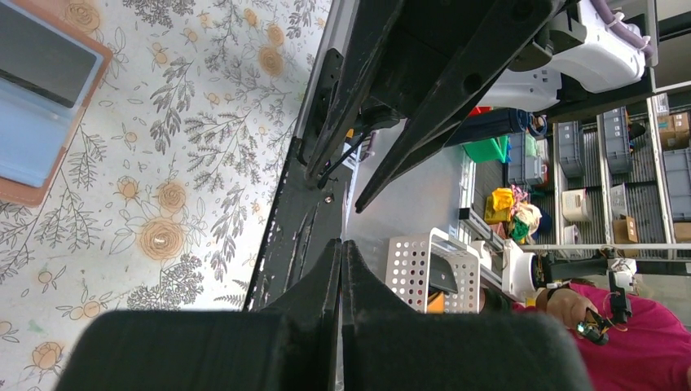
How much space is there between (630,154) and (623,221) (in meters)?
0.67

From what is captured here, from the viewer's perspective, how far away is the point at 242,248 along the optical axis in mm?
393

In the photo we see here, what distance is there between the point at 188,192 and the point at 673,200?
12.515ft

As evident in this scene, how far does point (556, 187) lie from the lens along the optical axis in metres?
3.55

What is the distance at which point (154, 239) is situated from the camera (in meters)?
0.32

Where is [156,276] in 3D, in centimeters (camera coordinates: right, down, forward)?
(-17.7, 7.2, 32.2)

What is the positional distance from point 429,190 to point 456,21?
0.60 metres

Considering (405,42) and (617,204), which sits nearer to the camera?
(405,42)

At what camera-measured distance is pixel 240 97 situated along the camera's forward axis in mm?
412

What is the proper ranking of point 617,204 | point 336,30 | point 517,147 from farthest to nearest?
point 517,147 → point 617,204 → point 336,30

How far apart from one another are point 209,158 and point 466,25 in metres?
0.30

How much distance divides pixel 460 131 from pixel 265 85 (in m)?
0.46

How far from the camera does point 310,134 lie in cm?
48.0

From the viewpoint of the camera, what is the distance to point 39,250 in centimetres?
26.3

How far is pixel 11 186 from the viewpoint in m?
0.23

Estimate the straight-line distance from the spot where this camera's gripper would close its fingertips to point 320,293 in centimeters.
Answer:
6.5

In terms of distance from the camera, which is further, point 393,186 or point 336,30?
point 393,186

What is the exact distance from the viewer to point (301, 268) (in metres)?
0.45

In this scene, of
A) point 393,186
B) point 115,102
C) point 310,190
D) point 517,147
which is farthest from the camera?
point 517,147

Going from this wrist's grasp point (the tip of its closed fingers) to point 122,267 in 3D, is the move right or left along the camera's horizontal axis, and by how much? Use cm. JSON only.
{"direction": "left", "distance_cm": 19.3}

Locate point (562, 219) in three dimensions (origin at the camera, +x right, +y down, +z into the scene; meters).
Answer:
(2.102, 0.199, 3.390)

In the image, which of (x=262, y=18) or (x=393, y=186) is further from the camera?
(x=393, y=186)

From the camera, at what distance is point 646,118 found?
3.28 m

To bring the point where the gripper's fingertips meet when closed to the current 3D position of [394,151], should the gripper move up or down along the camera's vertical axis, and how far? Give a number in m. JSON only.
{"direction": "up", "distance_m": 0.042}

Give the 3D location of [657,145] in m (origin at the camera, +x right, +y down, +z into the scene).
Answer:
(2.689, -0.467, 3.004)

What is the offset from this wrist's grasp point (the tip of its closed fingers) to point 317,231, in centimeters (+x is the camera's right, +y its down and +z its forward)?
(-3.8, 2.6, 32.7)

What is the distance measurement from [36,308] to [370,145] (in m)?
0.46
